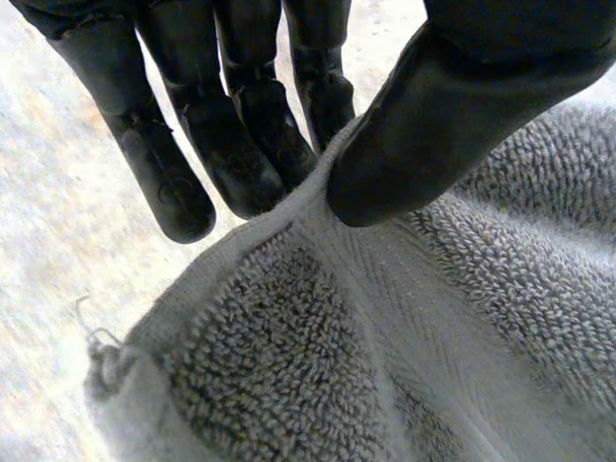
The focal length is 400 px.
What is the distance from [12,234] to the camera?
47.1 cm

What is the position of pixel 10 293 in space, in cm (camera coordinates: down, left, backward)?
(7.5, 35.9, -47.2)

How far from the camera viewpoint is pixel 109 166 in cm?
50.7

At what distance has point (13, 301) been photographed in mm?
473

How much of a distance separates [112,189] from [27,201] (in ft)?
0.316

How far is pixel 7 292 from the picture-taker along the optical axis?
1.544ft

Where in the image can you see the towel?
[384, 332]

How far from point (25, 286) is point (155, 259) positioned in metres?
0.152

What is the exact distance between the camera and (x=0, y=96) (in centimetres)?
46.5

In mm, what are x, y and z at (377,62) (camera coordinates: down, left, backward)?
(-270, -111, -636)

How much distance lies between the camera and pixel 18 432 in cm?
47.5

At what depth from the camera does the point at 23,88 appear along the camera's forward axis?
47.3cm

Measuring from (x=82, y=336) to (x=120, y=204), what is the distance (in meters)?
0.176

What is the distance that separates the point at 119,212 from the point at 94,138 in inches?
3.86

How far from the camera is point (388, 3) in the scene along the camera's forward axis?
0.642m
